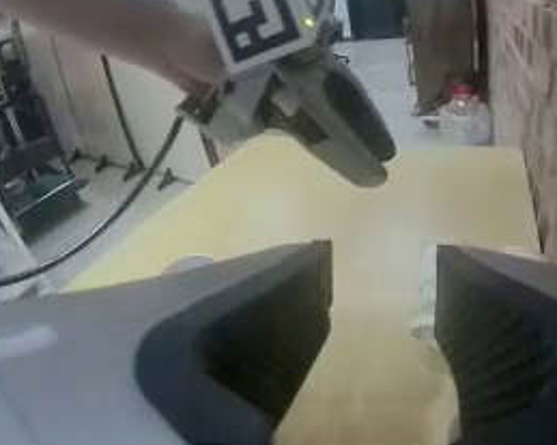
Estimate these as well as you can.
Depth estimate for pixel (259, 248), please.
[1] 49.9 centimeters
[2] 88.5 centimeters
[1]
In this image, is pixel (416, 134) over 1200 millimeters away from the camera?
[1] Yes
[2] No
[1]
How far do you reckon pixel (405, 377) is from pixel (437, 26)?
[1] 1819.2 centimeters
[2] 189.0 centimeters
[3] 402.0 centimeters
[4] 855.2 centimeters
[2]
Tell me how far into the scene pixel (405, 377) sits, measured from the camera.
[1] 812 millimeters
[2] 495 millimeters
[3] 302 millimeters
[3]
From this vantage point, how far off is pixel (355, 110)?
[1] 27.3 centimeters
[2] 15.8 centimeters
[1]
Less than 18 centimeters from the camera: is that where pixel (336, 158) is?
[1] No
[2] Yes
[1]
